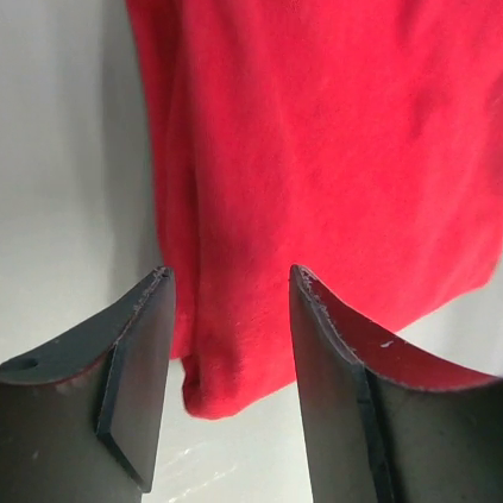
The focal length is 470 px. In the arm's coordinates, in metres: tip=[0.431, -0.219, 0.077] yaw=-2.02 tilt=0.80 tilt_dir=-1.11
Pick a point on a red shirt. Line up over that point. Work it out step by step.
Red shirt: pixel (340, 111)
Spot straight below the gripper: (177, 244)
Error right in the picture ≈ 0.074 m
Error up in the picture ≈ 0.050 m
Picture right, in the arm's axes = (cos(yaw), sin(yaw)) = (cos(-2.02), sin(-2.02)) = (-0.434, -0.901)
Picture up, in the arm's axes = (-sin(yaw), cos(yaw)) = (0.901, -0.434)
Move = error right · picture right + error up · picture up = 0.074 · (-0.434, -0.901) + 0.050 · (0.901, -0.434) = (0.013, -0.088) m
New position = tip + move = (0.431, -0.219) + (0.013, -0.088) = (0.444, -0.307) m
Length of the move = √(0.013² + (-0.088)²) = 0.089 m
Lined up to begin with (within 0.02 m)? 0.089 ≥ 0.02, so no
